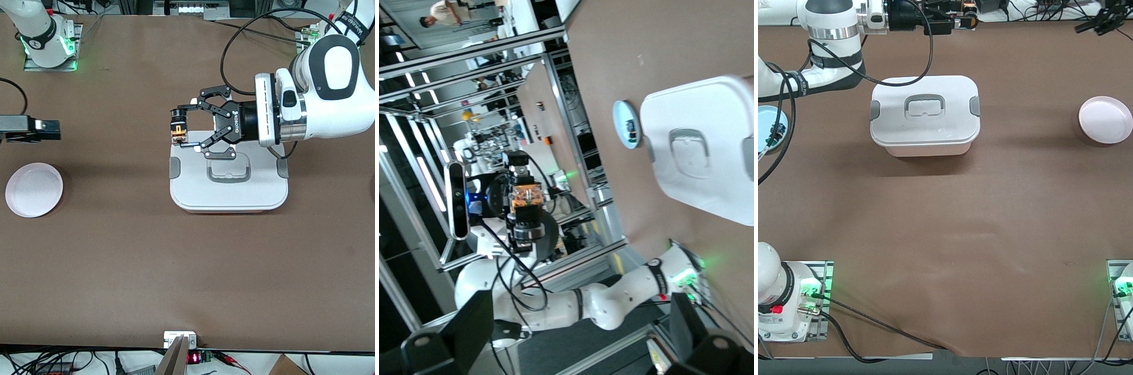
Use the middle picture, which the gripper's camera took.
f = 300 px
Query: Operator question: how far should I jog the arm left/right and up/down to center on the orange switch near (524,197)? (in millimetres) Answer in a sentence.
Result: The lateral and vertical move bringing the gripper in line with the orange switch near (524,197) is 82 mm to the left and 27 mm up.
Query: Would the orange switch near (524,197) remain out ahead of the end effector after it moves 500 mm forward? Reply YES or NO.
Result: NO
